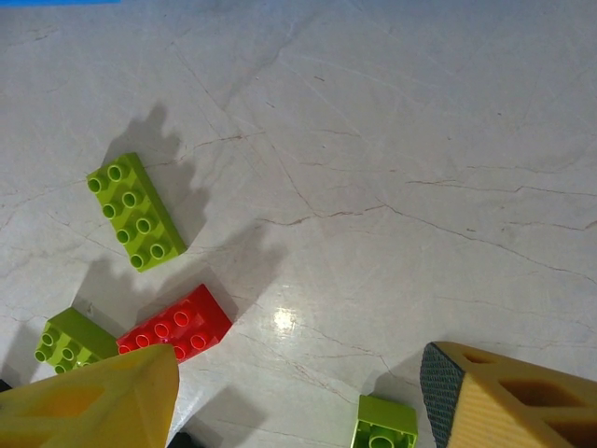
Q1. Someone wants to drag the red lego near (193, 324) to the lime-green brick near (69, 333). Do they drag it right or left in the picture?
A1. Left

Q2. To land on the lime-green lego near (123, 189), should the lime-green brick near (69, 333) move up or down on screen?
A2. Up

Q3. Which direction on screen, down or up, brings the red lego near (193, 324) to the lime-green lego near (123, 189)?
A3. Up

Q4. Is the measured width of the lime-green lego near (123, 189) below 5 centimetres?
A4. Yes

